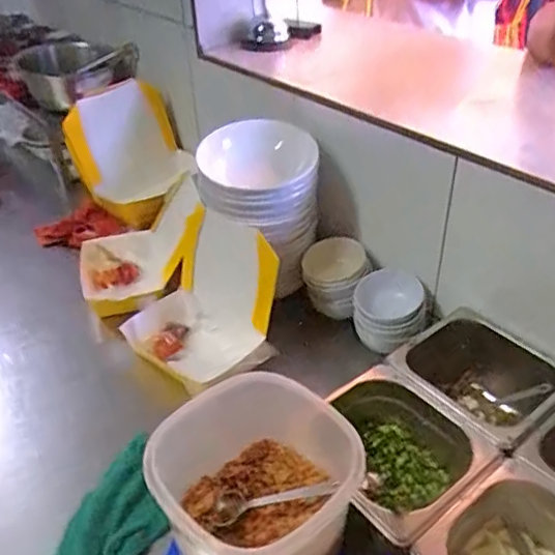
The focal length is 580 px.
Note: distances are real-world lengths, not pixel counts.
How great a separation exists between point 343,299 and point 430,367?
0.573 ft

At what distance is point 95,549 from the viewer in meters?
0.61

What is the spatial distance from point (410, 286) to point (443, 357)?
0.13 m

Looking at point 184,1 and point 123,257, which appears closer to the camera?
point 184,1

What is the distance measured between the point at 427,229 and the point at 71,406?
2.052 ft

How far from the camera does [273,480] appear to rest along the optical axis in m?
0.59

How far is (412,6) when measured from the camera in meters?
1.37

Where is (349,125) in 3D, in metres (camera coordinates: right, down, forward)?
(0.106, -0.224, 0.860)

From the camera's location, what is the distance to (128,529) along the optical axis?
622 mm

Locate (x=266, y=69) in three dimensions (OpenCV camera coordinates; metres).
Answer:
(-0.021, -0.408, 1.142)

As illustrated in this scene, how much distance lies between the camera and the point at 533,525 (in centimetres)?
60.0

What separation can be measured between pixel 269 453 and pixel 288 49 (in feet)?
2.42

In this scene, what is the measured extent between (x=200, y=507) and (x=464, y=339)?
0.38 metres

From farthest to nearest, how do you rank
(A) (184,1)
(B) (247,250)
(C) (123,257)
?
(C) (123,257) > (A) (184,1) > (B) (247,250)

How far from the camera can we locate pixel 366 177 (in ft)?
2.84

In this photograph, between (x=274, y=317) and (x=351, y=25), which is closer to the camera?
(x=274, y=317)

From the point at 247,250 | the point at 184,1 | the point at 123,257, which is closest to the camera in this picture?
the point at 247,250

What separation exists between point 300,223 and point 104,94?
1.857ft

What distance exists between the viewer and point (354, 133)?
86.0cm

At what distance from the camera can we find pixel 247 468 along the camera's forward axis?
60.2 cm

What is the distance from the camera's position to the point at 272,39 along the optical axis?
1.07 m

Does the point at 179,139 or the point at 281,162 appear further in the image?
the point at 179,139

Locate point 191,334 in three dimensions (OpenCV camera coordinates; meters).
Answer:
(-0.133, 0.088, 0.894)
